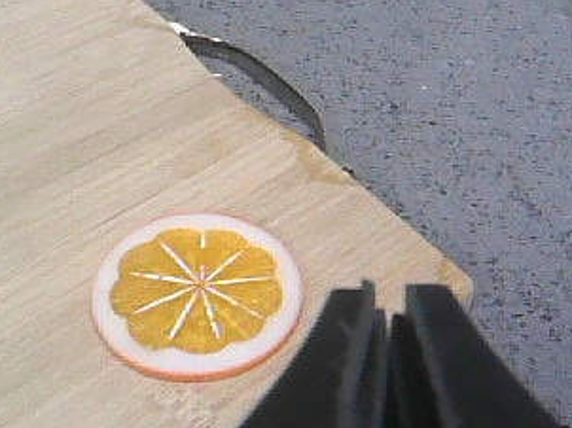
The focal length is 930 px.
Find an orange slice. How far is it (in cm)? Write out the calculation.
Position in the image: (199, 292)
Edges: (93, 297), (302, 297)
Apparent span = 302 - 93 = 209 px
Physical span: about 5.8 cm
Distance from the camera = focal length * physical span / apparent span = 930 * 5.8 / 209 = 25.8 cm
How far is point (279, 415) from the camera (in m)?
0.09
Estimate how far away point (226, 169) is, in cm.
30.7
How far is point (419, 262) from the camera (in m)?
0.29
